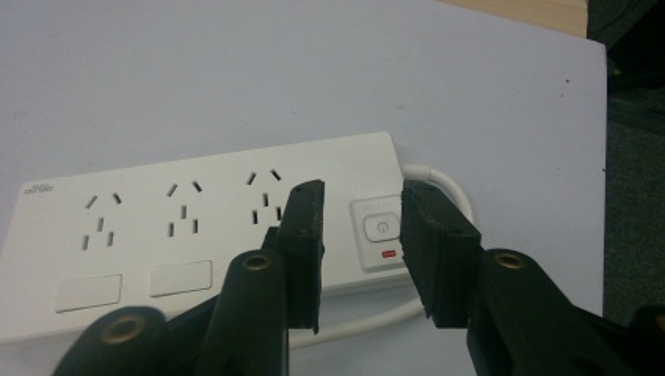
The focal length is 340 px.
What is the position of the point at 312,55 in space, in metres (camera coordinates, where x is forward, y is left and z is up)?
(0.267, 0.015, 0.103)

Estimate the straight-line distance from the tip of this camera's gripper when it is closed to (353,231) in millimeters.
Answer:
66

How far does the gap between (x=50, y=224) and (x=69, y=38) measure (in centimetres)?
18.9

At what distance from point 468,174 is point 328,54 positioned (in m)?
0.141

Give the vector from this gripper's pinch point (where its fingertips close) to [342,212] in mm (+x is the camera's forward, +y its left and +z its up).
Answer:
(69, 3, -7)

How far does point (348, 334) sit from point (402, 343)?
36 millimetres

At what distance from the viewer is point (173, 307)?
161 millimetres

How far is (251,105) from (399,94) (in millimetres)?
107

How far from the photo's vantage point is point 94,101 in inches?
9.85

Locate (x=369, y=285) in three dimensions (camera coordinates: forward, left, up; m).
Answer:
(0.171, -0.019, -0.049)

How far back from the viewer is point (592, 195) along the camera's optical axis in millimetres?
212

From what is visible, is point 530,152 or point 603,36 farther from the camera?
point 603,36

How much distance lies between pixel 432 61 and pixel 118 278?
250 mm

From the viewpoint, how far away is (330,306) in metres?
0.184

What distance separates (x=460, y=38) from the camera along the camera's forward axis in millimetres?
273

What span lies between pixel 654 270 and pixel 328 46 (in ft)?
3.355

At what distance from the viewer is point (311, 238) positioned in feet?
0.249

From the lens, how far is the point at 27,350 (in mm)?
175

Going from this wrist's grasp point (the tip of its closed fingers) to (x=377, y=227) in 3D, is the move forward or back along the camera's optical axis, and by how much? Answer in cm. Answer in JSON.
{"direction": "forward", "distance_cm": 6.3}

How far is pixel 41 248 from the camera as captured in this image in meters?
0.174

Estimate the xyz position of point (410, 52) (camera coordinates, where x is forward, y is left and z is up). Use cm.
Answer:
(26.7, -6.1, 10.6)

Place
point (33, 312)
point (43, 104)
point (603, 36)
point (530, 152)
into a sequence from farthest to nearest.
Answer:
point (603, 36), point (43, 104), point (530, 152), point (33, 312)

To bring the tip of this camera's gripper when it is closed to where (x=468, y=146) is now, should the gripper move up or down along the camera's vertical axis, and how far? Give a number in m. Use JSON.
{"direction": "up", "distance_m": 0.034}

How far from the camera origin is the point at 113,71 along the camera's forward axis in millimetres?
263

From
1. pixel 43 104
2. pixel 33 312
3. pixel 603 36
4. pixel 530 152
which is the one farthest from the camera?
pixel 603 36

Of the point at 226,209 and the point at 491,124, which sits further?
the point at 491,124
